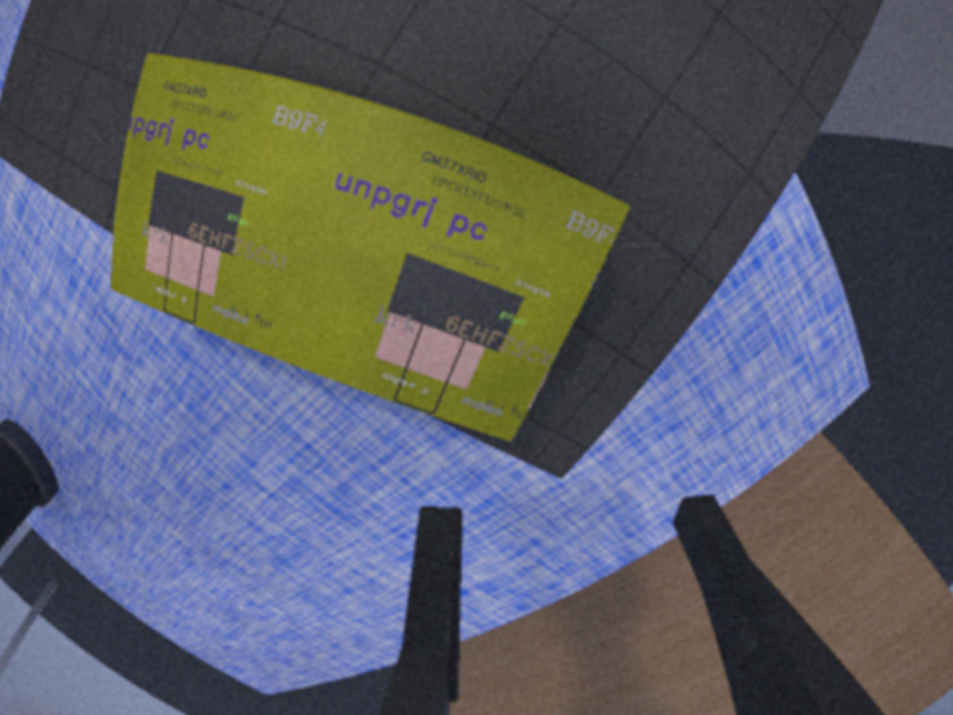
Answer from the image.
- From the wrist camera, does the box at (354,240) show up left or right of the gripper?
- left
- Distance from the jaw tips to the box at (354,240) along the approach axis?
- about 7.3 cm
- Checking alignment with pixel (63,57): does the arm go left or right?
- left
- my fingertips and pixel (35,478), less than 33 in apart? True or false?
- true
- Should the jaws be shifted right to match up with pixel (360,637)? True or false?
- false
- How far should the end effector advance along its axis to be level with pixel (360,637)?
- about 12.9 cm
